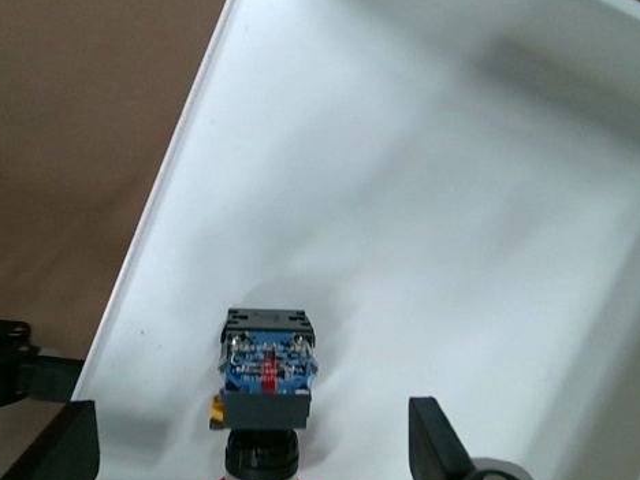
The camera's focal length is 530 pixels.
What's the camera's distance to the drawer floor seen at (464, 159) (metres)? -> 0.227
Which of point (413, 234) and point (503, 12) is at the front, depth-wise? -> point (503, 12)
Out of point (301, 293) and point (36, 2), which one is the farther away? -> point (36, 2)
